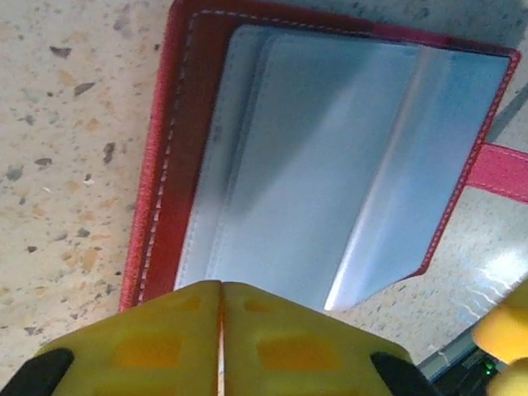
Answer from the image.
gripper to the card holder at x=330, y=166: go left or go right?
Right, that's it.
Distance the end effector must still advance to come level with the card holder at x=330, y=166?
3.3cm from the fingertips.
